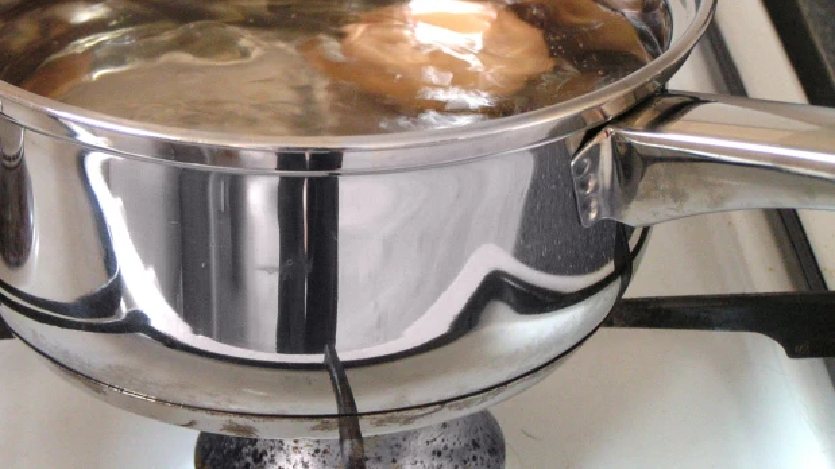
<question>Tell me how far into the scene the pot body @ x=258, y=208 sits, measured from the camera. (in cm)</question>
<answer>Depth: 35.6 cm.</answer>
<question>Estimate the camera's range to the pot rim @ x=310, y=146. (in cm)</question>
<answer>The pot rim @ x=310, y=146 sits about 34.4 cm away.</answer>
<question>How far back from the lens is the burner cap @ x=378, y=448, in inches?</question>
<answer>The burner cap @ x=378, y=448 sits about 17.0 in away.</answer>
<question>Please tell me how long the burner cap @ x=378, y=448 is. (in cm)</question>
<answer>It measures roughly 8.0 cm.</answer>
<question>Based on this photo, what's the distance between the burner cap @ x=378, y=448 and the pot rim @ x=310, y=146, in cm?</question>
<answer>12.0 cm</answer>
